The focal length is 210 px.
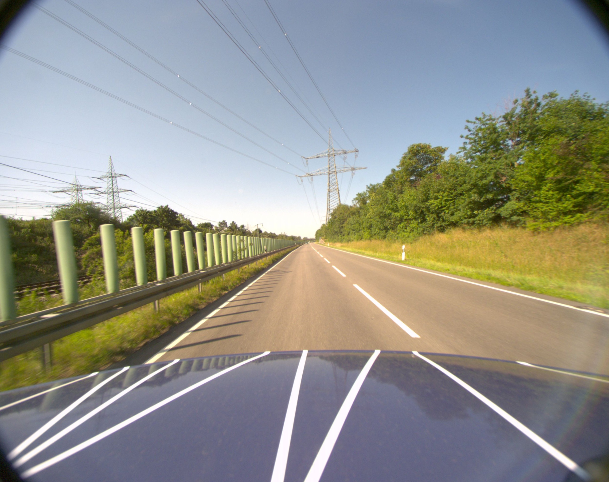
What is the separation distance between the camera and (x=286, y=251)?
3312 cm

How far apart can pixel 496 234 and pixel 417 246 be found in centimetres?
587

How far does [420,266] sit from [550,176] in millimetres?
6590

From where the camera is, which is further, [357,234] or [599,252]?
[357,234]

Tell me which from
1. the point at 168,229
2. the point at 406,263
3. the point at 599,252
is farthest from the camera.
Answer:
the point at 168,229

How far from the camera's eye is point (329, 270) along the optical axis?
1214 centimetres

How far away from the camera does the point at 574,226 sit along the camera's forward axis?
899cm

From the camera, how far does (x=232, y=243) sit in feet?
32.4

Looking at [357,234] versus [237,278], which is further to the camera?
[357,234]

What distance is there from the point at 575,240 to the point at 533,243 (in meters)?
1.39

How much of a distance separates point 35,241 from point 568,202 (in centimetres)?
4867

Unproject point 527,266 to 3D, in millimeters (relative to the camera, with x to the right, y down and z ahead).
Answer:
(8665, 880, 8354)

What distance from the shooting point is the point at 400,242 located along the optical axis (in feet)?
73.6

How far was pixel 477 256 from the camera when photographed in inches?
447

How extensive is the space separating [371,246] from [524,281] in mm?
21840

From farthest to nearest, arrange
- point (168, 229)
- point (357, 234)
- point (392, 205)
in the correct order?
point (168, 229) > point (357, 234) > point (392, 205)

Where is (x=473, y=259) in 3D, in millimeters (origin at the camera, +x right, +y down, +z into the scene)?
(8872, 866, 11304)

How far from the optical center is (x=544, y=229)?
31.8 ft

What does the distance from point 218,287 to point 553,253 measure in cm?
1271

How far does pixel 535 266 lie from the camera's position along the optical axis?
8.34 m

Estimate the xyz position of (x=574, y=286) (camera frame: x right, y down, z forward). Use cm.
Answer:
(795, 126, 632)

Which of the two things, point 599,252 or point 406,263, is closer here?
point 599,252

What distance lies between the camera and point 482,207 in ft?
53.3
